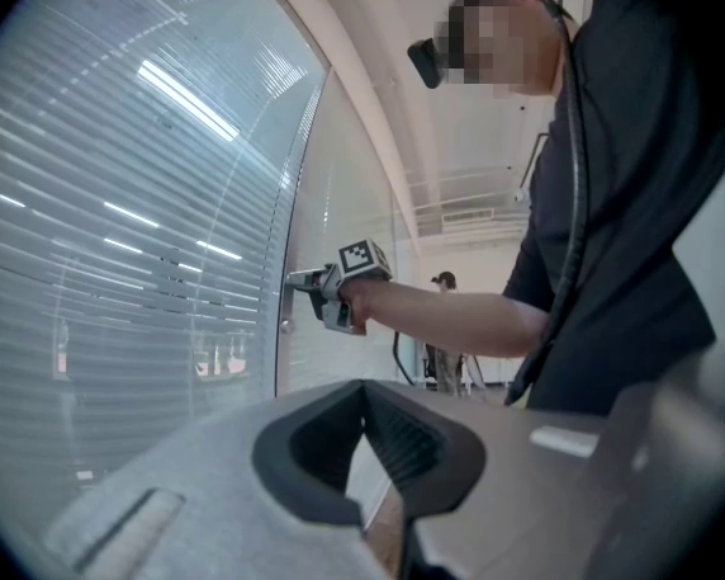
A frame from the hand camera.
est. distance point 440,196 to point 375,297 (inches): 133.1
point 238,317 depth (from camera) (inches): 11.6
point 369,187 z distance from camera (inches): 39.0
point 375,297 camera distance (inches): 11.5
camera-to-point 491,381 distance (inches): 105.4
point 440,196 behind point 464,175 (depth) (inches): 18.9
